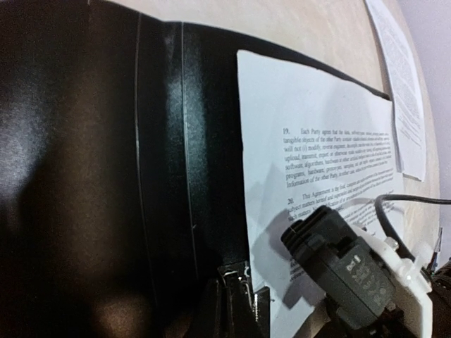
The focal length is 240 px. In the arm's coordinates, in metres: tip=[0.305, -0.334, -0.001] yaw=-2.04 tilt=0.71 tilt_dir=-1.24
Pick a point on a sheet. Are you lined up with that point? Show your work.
Sheet: pixel (318, 146)
Where the gripper would land, going straight down: (219, 285)
Gap right in the image ≈ 0.068 m
Gap up in the image ≈ 0.067 m
Image right, in the arm's axes = (cos(yaw), sin(yaw)) = (cos(-2.04), sin(-2.04)) = (-0.452, -0.892)
Image up, in the arm's axes = (-sin(yaw), cos(yaw)) = (0.892, -0.452)
Move = gap right × image right + gap up × image up = 0.068 × (-0.452, -0.892) + 0.067 × (0.892, -0.452) = (0.029, -0.091) m
New position = tip + move = (0.305, -0.334) + (0.029, -0.091) = (0.334, -0.425) m
Length of the move = √(0.029² + (-0.091)²) = 0.096 m
Lined up (within 0.02 m)? 0.096 ≥ 0.02, so no
